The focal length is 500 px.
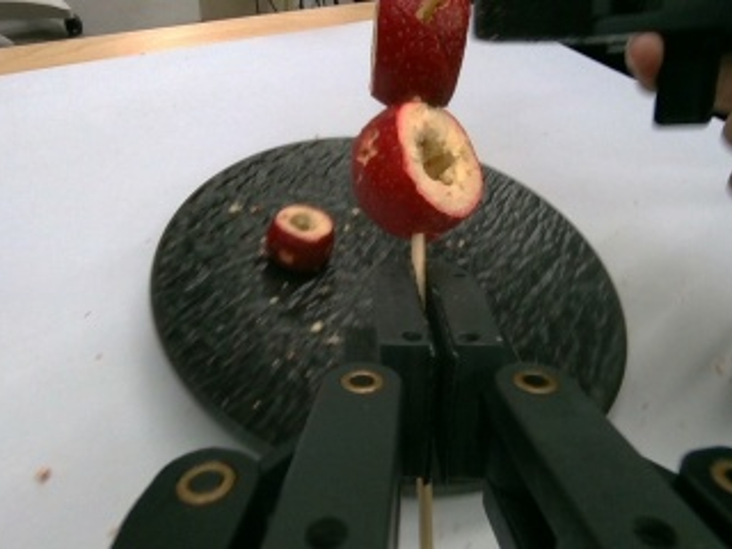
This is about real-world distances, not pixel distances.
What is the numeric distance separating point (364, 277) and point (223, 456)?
0.578 ft

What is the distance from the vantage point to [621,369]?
0.654 feet

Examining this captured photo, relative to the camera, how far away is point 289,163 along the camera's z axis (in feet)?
0.90

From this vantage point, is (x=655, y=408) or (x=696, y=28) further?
(x=655, y=408)

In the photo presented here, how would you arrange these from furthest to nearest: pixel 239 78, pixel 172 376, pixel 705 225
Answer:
pixel 239 78 → pixel 705 225 → pixel 172 376

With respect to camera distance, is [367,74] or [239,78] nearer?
[239,78]

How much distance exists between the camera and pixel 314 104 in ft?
1.20

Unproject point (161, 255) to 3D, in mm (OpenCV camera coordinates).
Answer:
(-86, -8, 209)

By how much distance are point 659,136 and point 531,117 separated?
4.32 inches

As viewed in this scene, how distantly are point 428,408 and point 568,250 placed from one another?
7.82 inches

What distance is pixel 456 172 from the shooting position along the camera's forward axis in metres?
0.09

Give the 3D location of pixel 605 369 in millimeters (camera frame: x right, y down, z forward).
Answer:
(97, 39, 200)

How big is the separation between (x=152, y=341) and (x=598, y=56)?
52.2 cm

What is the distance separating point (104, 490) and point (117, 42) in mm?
376

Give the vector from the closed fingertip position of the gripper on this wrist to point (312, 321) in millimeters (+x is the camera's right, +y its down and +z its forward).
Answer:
(-33, 12, 98)

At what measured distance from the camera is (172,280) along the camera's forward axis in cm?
20.3

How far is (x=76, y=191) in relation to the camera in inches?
10.45

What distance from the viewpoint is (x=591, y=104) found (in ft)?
1.42

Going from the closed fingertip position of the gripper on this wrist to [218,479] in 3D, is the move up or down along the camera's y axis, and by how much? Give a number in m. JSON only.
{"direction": "down", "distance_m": 0.017}

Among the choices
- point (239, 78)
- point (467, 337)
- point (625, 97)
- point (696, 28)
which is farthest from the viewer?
point (625, 97)

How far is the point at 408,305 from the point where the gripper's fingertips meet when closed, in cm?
2.8

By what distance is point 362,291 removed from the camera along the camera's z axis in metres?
0.23

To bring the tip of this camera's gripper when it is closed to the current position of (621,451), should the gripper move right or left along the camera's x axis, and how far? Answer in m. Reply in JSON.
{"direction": "right", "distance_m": 0.019}

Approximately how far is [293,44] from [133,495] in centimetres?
38.6

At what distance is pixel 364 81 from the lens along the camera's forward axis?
0.40 m

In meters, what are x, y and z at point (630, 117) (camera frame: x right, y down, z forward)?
(0.226, -0.134, 0.421)

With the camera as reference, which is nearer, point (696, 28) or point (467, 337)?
point (467, 337)
